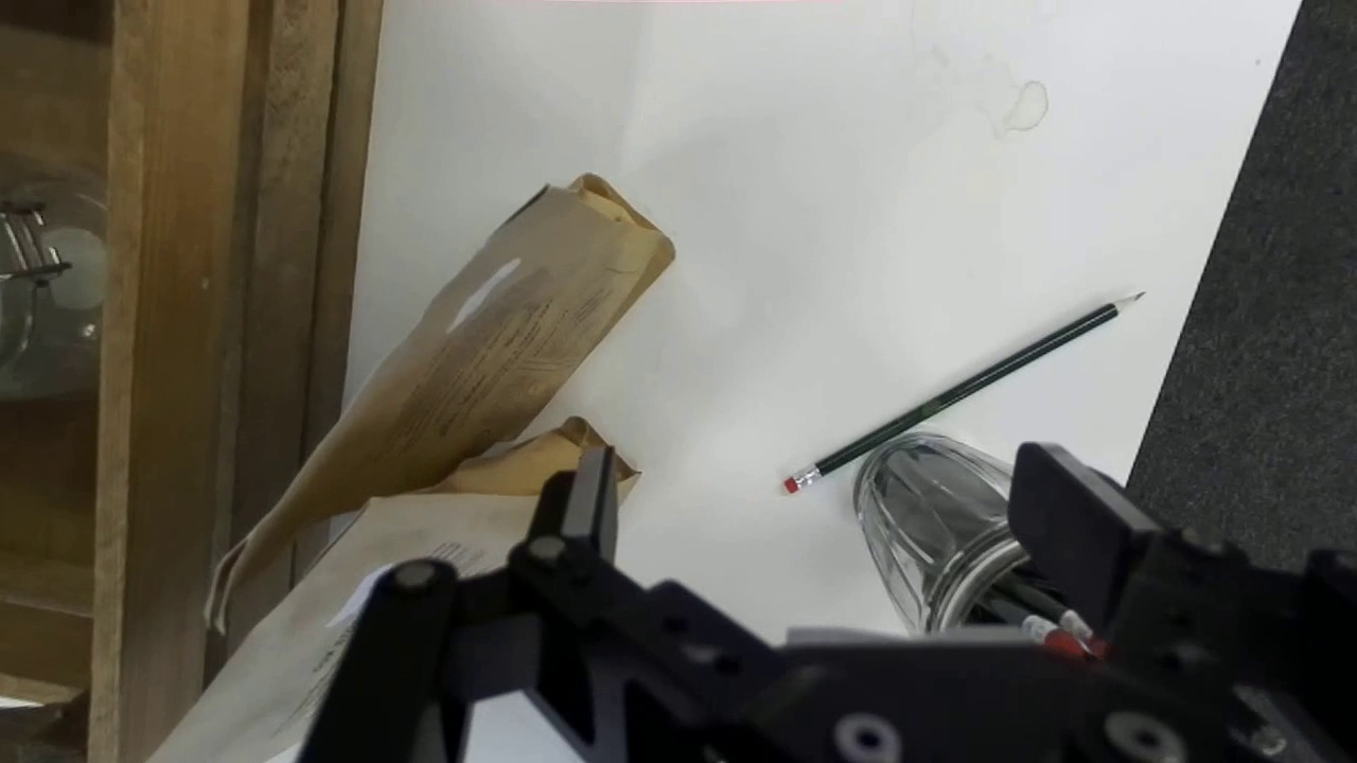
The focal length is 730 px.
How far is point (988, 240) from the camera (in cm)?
33.7
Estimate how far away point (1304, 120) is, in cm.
102.9
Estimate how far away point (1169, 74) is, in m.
0.32
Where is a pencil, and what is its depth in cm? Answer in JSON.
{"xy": [1109, 311], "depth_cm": 34.0}
